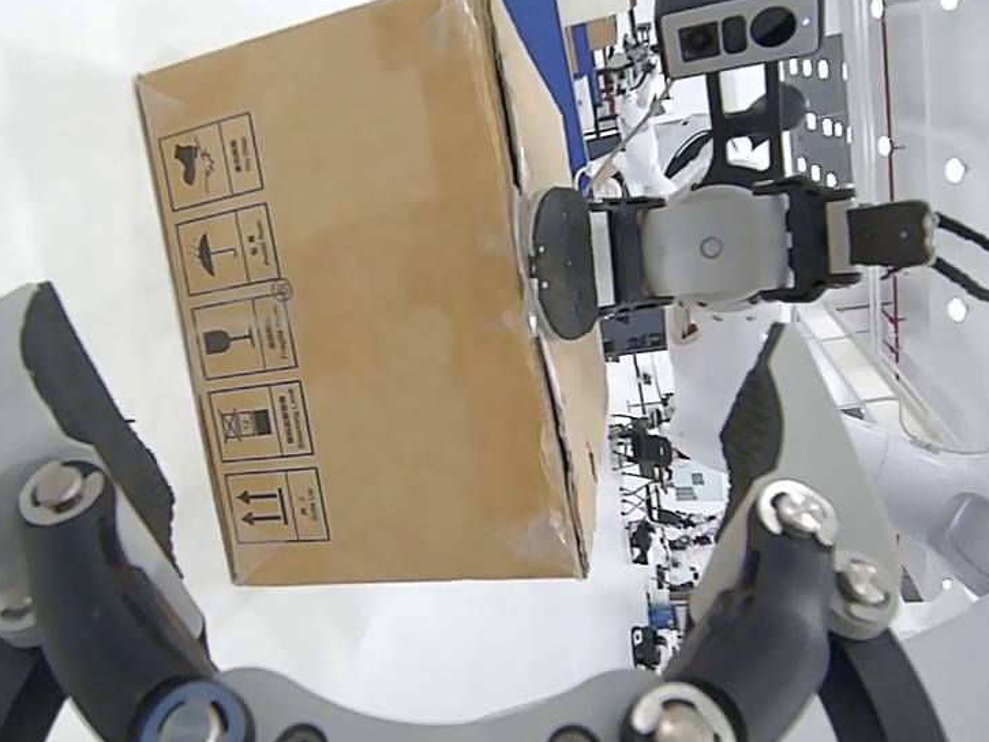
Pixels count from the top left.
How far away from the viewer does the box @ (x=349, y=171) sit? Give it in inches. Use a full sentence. The box @ (x=349, y=171) sits 10.3 in from the camera.
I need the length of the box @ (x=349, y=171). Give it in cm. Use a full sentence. The estimate for the length of the box @ (x=349, y=171) is 23.3 cm.
